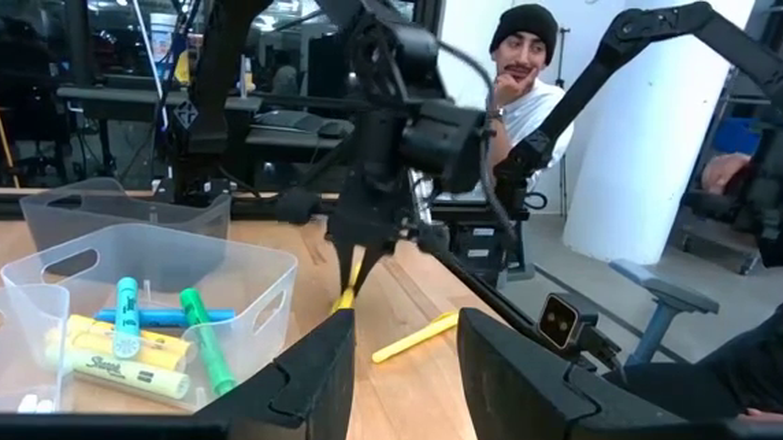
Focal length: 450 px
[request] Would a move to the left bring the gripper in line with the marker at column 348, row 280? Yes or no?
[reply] yes
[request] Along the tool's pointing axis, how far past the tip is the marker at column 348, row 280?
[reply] approx. 360 millimeters
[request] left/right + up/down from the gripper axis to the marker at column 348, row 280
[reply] 35 millimeters to the left, then 146 millimeters down
